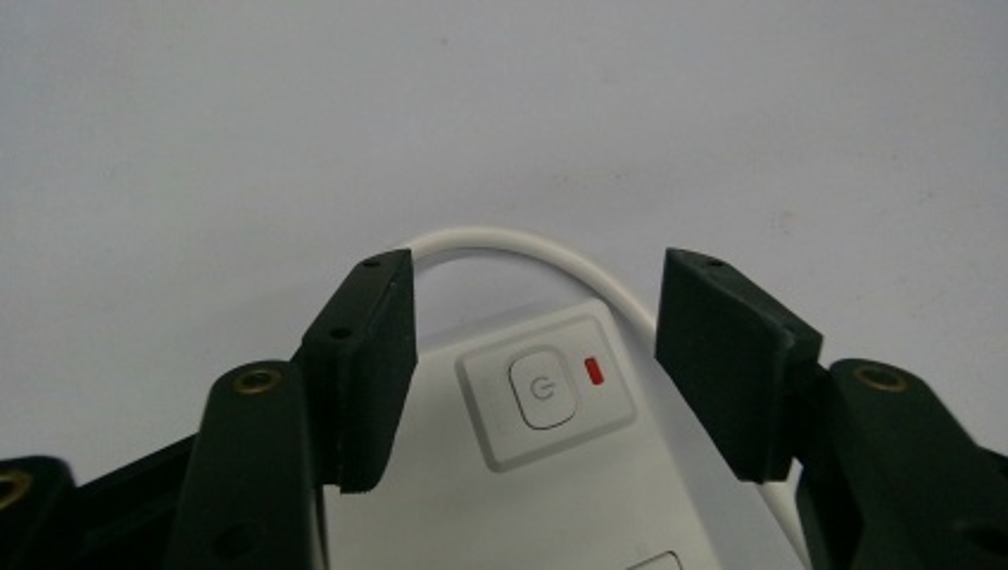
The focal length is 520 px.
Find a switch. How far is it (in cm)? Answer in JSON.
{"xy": [540, 383], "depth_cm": 12.5}
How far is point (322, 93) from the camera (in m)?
0.186
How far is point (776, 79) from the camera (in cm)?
20.3
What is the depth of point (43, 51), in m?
0.184
